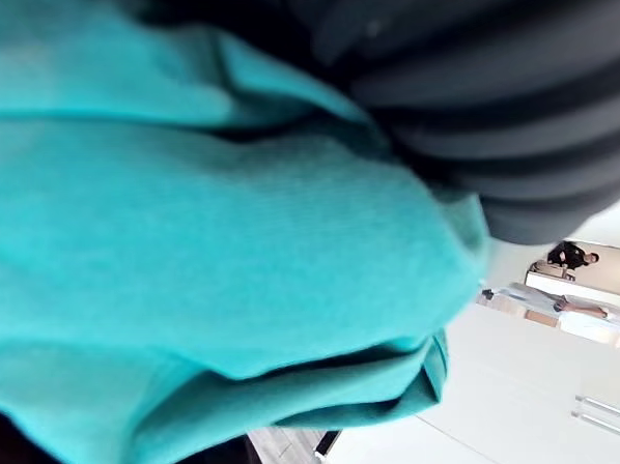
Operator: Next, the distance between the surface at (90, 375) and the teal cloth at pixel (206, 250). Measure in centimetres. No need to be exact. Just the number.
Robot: 4
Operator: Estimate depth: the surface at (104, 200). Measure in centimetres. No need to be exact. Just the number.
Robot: 6
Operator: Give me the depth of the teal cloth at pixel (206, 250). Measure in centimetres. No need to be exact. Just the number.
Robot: 6
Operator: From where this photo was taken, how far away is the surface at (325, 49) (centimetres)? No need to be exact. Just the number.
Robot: 6
